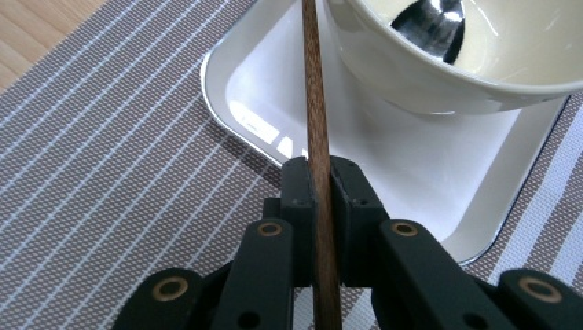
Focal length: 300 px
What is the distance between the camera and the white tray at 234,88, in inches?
6.0
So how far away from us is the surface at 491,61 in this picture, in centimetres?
14.9
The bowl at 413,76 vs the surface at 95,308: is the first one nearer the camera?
Yep.
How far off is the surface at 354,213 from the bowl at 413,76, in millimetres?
54
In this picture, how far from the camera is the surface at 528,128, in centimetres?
15.1
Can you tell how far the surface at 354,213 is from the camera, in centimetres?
7.5
